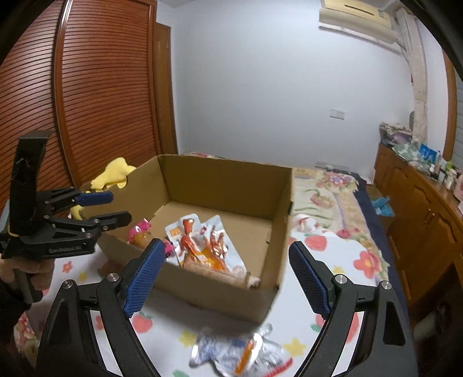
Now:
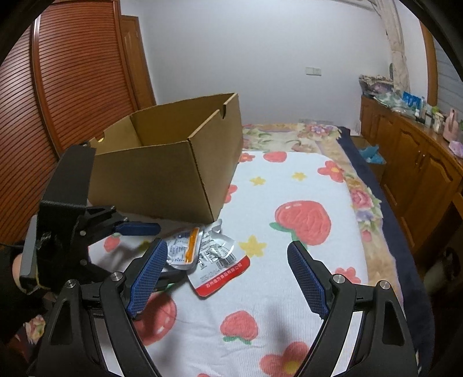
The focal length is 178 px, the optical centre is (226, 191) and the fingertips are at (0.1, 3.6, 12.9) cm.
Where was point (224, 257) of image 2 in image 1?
[274, 362]
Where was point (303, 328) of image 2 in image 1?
out of view
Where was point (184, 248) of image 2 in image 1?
[236, 359]
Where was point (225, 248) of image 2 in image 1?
[275, 353]
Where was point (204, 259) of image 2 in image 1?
[256, 365]
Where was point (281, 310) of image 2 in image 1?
out of view
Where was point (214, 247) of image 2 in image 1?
[267, 355]
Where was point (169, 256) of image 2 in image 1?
[219, 360]
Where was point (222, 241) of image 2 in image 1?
[271, 347]
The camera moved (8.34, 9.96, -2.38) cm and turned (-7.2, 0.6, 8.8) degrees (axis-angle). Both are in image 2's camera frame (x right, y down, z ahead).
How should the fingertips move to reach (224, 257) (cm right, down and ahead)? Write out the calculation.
Same point in image 1: (274, 362)
Lens distortion: too large to triangulate
Depth by eye ≈ 17.6 cm
Right of the camera ≈ -0.2 cm
Down from the camera ≈ 6.8 cm
Offset = (right, down, depth) - fingertips = (-0.2, 6.8, 17.6) - (0.1, 3.6, 12.9) = (-0.3, 3.2, 4.7) cm
Is that point where the fingertips would close? no
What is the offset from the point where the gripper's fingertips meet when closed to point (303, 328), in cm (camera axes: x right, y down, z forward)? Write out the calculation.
Same point in image 1: out of view, so can't triangulate
Depth by eye ≈ 11.4 cm
Right of the camera ≈ 7.0 cm
Down from the camera ≈ 12.3 cm
Offset = (right, down, depth) - fingertips = (7.0, 12.3, 11.4) - (0.1, 3.6, 12.9) = (6.9, 8.7, -1.5) cm
Is that point where the fingertips would close? no
